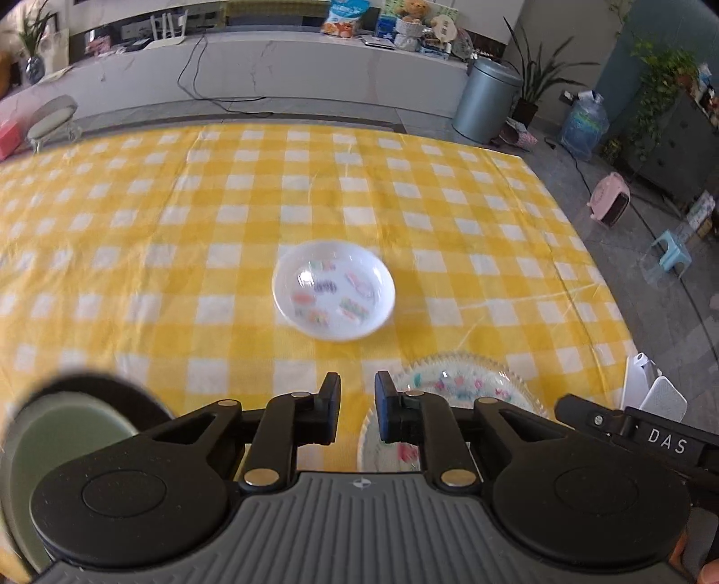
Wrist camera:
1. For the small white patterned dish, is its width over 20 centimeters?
No
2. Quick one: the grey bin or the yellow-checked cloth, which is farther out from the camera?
That would be the grey bin.
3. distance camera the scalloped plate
Approximately 23.4 centimeters.
